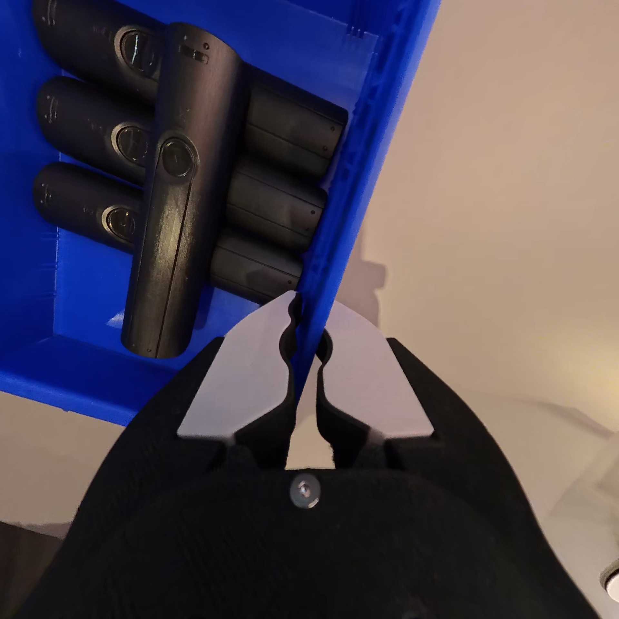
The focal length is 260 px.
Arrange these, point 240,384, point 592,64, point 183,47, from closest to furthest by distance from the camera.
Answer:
point 240,384 → point 183,47 → point 592,64

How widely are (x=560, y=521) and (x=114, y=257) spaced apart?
509mm

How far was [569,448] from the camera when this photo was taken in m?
0.227

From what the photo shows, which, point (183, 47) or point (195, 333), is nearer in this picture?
point (183, 47)

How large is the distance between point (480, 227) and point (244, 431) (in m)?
0.199

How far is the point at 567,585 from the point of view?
4.2 centimetres

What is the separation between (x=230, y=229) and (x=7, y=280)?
0.470 feet

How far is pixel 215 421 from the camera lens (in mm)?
67

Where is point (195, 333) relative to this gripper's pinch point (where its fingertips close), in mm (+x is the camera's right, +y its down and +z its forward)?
(-87, 25, 55)

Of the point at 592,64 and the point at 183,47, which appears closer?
the point at 183,47

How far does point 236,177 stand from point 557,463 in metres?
0.347

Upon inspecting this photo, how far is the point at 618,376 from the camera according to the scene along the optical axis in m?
0.206

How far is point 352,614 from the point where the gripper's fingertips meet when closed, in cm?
12.0

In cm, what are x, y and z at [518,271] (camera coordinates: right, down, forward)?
(15.1, -2.7, 18.8)

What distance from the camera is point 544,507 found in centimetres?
24.6

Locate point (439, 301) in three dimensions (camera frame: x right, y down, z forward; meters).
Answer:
(0.099, -0.006, 0.197)

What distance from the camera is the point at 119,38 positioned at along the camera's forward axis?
4.86 inches

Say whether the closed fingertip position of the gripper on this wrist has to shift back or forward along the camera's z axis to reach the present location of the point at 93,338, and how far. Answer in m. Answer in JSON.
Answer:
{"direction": "forward", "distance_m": 0.060}

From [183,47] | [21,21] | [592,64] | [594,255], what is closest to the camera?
[183,47]

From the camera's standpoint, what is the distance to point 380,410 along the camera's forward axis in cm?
7.0

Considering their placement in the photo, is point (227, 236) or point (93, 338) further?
point (93, 338)

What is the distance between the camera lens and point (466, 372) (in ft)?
0.696

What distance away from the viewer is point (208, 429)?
0.065 meters

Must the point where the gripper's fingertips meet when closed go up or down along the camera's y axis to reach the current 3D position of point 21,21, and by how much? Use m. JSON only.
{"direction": "up", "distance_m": 0.139}

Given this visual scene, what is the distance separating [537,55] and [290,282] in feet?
0.650

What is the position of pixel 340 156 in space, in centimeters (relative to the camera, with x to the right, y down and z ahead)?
(1.8, -8.7, 14.9)

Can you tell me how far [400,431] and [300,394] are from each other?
0.061 meters
